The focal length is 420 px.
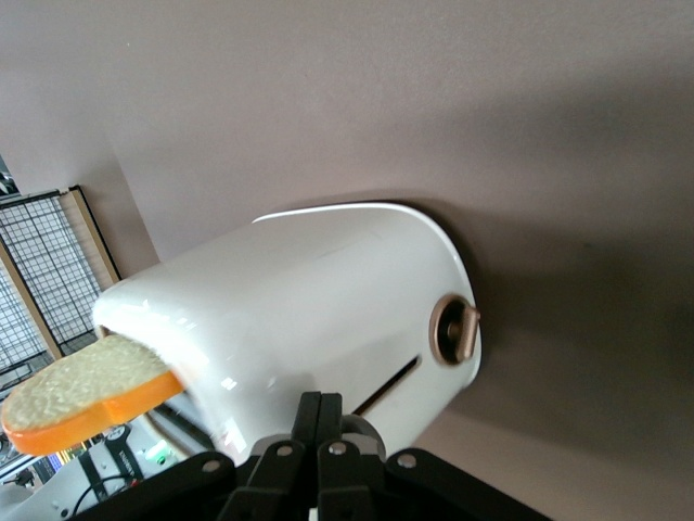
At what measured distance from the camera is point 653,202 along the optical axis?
0.580 ft

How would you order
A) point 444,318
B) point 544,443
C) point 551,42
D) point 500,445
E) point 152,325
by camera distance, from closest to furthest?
point 551,42 → point 152,325 → point 444,318 → point 544,443 → point 500,445

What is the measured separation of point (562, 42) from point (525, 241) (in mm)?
95

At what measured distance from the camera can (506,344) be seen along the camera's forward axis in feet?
0.850

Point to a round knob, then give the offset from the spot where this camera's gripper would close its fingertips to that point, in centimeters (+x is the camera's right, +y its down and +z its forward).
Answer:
(457, 329), offset (6.8, -1.6, 7.5)

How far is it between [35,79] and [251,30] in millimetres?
616

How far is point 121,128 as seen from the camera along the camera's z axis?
53.2 cm

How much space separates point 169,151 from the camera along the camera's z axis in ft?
1.531

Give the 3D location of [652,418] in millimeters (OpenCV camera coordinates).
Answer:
(156, 82, 215)

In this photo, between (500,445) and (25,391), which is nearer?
(25,391)

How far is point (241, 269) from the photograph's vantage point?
8.65 inches

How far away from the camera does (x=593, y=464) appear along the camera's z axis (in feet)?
0.823

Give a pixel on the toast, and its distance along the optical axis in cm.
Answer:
[81, 396], 20.3 cm

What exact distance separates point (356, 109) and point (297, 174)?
84mm

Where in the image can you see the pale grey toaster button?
(364, 432)

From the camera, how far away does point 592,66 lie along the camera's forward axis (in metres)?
0.172

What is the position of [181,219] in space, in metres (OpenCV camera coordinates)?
(-0.212, -0.052, 0.519)

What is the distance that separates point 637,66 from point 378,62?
130 mm

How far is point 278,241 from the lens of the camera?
252 mm

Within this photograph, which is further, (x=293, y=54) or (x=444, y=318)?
(x=293, y=54)
